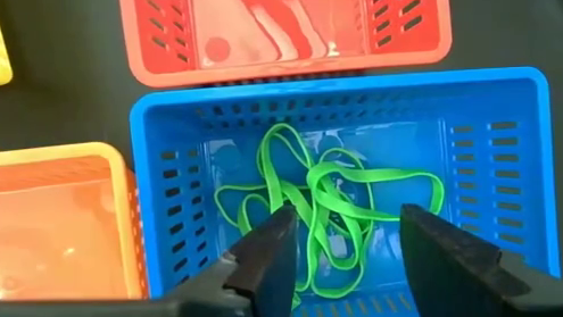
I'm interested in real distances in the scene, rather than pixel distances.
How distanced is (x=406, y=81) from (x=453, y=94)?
0.103 ft

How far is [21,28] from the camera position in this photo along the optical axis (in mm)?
181

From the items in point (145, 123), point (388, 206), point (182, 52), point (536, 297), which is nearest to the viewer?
point (536, 297)

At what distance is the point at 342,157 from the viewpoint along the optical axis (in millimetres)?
186

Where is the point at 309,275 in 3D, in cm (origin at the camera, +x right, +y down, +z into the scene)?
(1.4, 5.7, 17.8)

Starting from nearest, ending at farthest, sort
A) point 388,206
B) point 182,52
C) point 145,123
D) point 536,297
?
1. point 536,297
2. point 145,123
3. point 182,52
4. point 388,206

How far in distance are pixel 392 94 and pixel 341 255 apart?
0.280 feet

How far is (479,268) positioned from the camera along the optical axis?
0.064 m

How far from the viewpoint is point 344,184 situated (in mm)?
185

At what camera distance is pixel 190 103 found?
0.426 feet

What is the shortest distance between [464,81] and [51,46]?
0.184 meters

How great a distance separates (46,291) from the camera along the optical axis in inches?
7.10

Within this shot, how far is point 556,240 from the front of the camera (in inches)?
5.37

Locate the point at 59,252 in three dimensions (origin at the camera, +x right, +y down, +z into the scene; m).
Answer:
(-0.103, 0.044, 0.180)

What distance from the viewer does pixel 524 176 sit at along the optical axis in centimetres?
14.5

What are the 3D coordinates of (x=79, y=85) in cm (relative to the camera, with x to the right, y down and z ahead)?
(-9.6, -3.5, 18.3)

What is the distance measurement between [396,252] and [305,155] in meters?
0.070

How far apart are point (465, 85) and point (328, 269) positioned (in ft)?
0.351

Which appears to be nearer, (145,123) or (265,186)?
(145,123)

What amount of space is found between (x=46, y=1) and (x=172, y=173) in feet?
0.359

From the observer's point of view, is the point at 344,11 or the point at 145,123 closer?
the point at 145,123

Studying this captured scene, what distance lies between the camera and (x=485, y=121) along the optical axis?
162 millimetres

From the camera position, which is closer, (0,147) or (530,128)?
(530,128)
